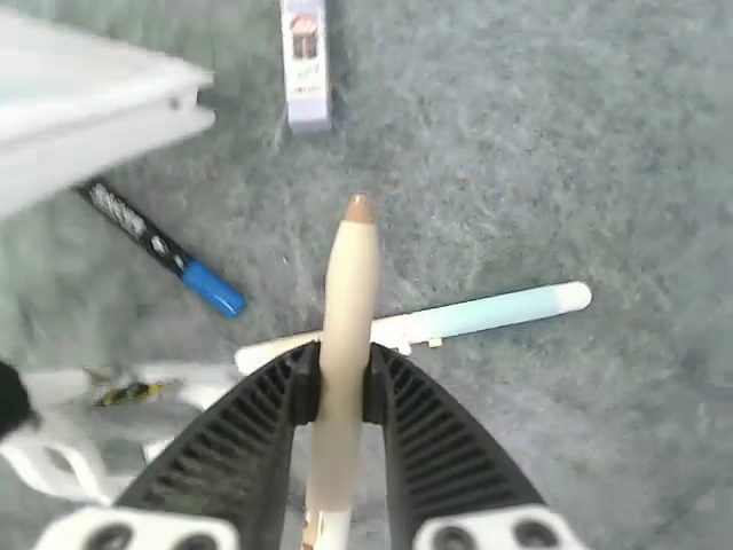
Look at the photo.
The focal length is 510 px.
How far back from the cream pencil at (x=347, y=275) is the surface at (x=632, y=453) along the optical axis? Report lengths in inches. 3.5 in
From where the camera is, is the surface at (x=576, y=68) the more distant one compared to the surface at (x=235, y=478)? Yep
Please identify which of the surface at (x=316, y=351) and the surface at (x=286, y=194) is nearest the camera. The surface at (x=316, y=351)
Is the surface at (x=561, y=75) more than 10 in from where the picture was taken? Nope
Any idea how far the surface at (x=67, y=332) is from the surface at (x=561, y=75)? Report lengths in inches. 9.2 in
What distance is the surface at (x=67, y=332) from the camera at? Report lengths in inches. 8.5 in
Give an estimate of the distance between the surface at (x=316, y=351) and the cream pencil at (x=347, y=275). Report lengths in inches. 0.9 in
